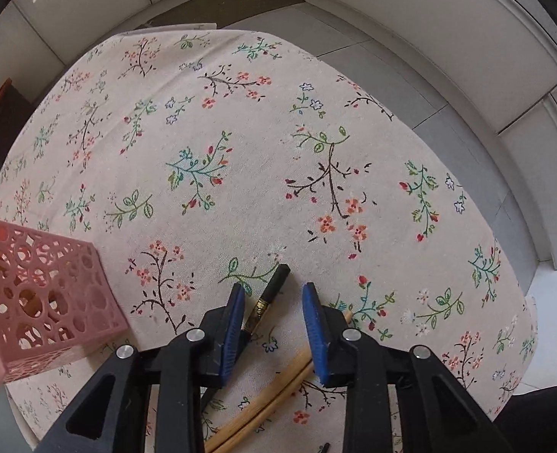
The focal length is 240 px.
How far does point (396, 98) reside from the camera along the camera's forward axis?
44.2 centimetres

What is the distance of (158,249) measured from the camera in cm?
12.0

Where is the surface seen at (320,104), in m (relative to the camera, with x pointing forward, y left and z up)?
(0.136, -0.027, 0.078)

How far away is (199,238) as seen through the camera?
0.395ft

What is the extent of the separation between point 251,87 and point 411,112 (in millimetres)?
470

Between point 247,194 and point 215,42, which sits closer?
point 247,194

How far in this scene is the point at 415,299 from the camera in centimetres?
11.1

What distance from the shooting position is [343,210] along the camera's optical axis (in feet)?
0.400

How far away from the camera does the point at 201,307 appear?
4.46 inches

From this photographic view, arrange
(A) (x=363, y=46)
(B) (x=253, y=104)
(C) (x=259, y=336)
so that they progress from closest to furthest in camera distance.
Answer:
(C) (x=259, y=336) < (B) (x=253, y=104) < (A) (x=363, y=46)

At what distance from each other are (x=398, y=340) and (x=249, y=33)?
0.832 feet

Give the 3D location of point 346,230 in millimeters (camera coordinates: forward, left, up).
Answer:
(120, -35, -2)

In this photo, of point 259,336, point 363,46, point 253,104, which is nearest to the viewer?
point 259,336

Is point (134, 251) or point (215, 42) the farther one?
point (215, 42)

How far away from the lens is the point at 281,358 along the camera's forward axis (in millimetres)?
107

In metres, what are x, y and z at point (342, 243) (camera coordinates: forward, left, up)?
(0.118, -0.033, -0.009)

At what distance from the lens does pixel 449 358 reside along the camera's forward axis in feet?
0.335

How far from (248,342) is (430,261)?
11.1 centimetres

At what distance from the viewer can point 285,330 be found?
110mm

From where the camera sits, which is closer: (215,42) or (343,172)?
(343,172)

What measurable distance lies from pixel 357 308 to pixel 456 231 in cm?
8.2

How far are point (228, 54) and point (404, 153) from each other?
0.151 m

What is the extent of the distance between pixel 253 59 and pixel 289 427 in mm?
247
